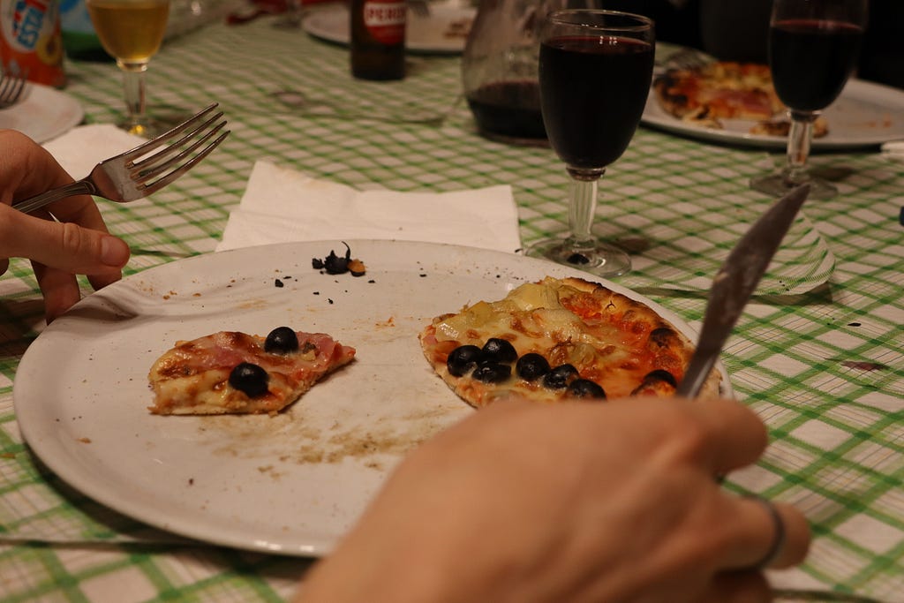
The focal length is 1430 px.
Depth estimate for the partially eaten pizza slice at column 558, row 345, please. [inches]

26.1 inches.

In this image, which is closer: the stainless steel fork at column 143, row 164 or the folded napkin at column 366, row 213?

The stainless steel fork.

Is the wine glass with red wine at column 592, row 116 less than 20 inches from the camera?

No.

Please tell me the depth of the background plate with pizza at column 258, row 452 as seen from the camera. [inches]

23.3 inches.

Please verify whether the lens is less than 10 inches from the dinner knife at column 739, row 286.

No.

